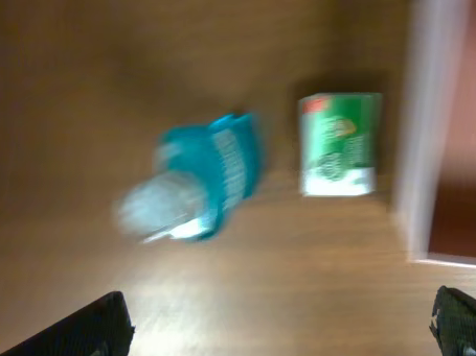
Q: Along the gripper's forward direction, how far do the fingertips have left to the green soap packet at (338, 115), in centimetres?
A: 21.6 centimetres
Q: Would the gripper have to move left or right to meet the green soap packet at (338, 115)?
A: right
